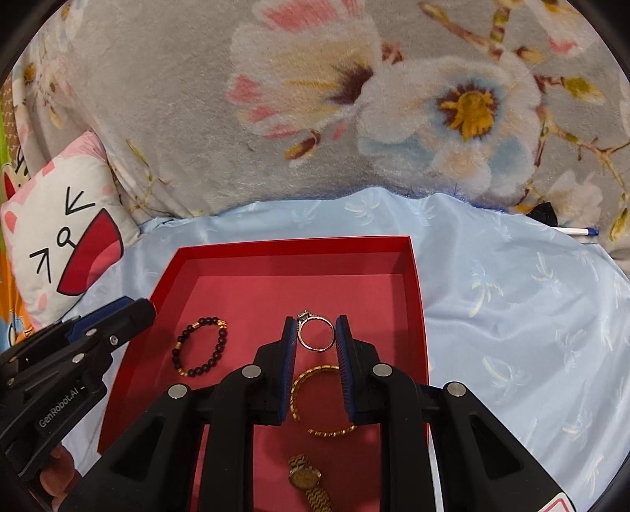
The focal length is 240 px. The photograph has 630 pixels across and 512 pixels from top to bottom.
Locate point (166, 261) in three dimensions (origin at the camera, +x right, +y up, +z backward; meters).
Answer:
(-0.225, 0.004, -0.315)

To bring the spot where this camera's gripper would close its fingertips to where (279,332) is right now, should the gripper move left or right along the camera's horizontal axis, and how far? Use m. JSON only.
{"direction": "left", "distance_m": 0.034}

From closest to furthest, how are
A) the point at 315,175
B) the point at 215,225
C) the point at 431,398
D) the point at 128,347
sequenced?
1. the point at 431,398
2. the point at 128,347
3. the point at 315,175
4. the point at 215,225

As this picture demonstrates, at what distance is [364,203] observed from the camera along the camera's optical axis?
272 mm

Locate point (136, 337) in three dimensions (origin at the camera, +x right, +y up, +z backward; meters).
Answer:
(-0.169, -0.068, -0.174)

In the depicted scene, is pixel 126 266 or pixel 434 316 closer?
pixel 434 316

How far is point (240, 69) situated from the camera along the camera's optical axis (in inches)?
7.45

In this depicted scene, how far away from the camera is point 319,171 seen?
11.69 inches

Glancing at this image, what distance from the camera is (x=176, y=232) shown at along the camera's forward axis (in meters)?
0.368

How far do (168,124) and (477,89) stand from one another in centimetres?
38.1

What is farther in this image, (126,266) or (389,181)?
(126,266)

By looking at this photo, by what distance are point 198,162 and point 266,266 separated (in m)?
0.210

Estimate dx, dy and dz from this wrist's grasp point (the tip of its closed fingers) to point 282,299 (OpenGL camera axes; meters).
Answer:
(-0.034, 0.002, -0.103)

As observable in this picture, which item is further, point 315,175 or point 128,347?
point 315,175

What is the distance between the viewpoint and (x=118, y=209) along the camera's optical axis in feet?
1.216

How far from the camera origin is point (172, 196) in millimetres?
378

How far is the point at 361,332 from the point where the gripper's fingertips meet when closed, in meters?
0.079

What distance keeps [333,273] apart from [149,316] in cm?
16.8

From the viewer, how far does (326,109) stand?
22.3 centimetres

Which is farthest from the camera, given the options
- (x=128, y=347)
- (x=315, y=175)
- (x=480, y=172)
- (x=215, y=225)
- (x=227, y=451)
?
(x=215, y=225)

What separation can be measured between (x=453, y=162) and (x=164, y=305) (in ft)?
1.167

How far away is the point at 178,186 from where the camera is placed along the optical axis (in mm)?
355

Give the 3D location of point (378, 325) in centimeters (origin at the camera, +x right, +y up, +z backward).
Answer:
(5.2, -5.1, -19.7)

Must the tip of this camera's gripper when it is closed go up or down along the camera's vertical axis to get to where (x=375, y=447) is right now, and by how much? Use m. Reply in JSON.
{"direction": "down", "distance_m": 0.092}

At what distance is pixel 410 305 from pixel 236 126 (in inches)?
10.98

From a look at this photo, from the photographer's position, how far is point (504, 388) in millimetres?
134

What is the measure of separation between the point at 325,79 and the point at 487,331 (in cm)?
28.3
